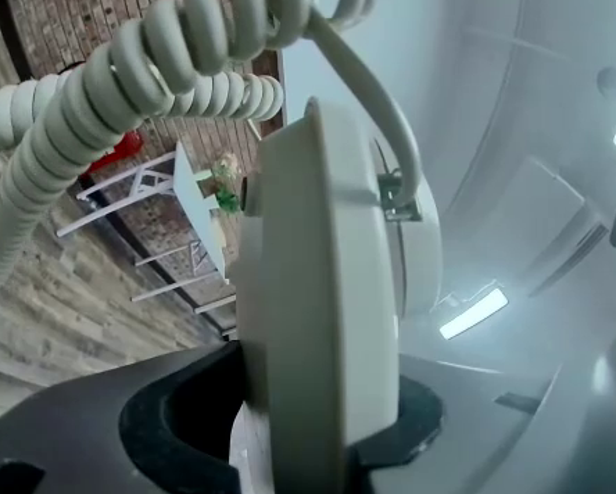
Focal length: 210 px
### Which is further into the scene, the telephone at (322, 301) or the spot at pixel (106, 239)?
The spot at pixel (106, 239)

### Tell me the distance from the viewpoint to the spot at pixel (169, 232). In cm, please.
157.9 centimetres

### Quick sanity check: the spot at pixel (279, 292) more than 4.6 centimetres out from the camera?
Yes

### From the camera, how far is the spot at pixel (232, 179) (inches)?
57.8 inches

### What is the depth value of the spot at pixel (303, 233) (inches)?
2.5 inches

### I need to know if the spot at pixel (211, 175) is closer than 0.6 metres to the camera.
No

